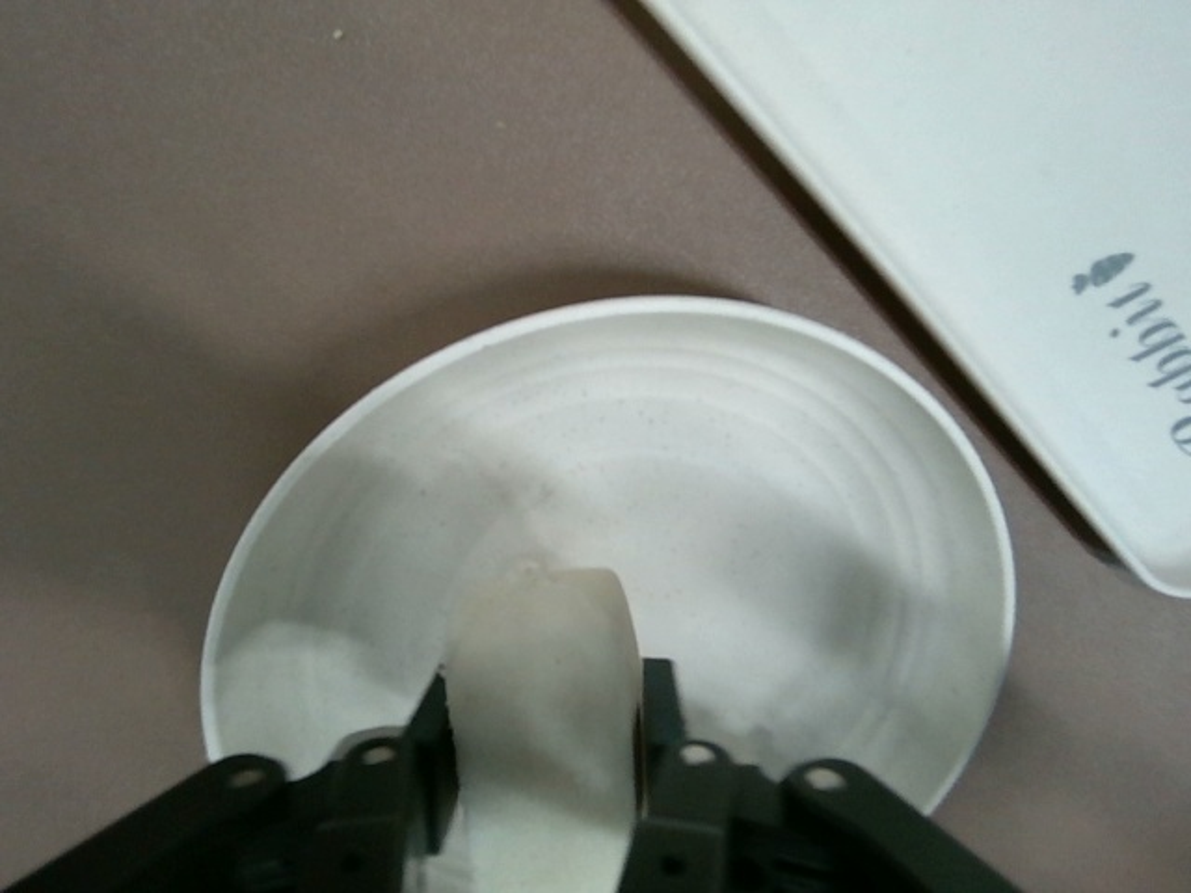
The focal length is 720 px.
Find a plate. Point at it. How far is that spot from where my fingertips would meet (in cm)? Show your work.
Where the fingertips would meet: at (556, 727), depth ≈ 16.4 cm
Plate: at (795, 519), depth ≈ 18.8 cm
Forward = object depth - fingertip depth = 18.8 - 16.4 = 2.4 cm
Right of the fingertips ≈ 6.1 cm
Down from the fingertips ≈ -4.5 cm
Straight-line distance = √(forward² + right² + down²) = √(2.4² + 6.1² + (-4.5)²) = 8.0 cm
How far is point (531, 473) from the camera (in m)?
0.173
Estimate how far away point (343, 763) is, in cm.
11.7
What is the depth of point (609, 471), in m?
0.176
